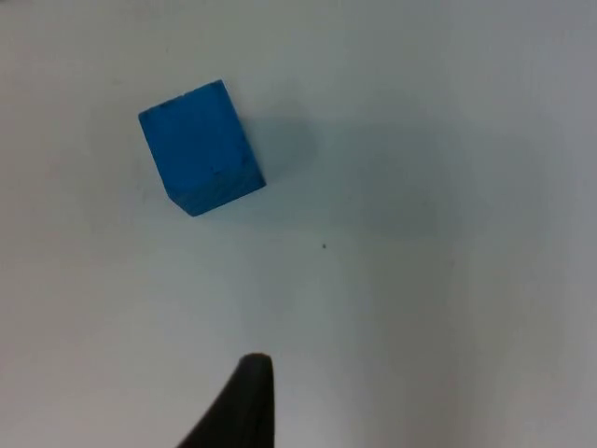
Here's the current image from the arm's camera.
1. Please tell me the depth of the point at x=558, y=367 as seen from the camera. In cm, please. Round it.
about 31 centimetres
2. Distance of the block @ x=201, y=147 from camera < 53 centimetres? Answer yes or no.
yes
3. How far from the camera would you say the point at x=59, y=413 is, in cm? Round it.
about 32 centimetres
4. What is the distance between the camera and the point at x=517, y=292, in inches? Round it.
about 12 inches
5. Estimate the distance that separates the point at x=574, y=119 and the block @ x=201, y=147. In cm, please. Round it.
about 22 centimetres
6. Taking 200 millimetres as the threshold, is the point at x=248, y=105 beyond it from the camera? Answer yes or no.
yes
